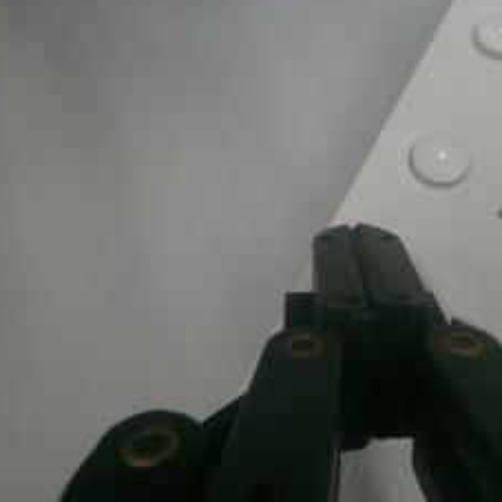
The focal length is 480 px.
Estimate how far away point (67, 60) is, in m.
0.178
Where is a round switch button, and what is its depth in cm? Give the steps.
Location: (438, 160)
Edge pixels: (408, 159), (469, 159)
Apparent size = 469 - 408 = 61 px
True size ~ 1.5 cm
Depth = focal length * true size / apparent size = 480 * 1.5 / 61 = 11.8 cm
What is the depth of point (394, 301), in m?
0.072
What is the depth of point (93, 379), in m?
0.141
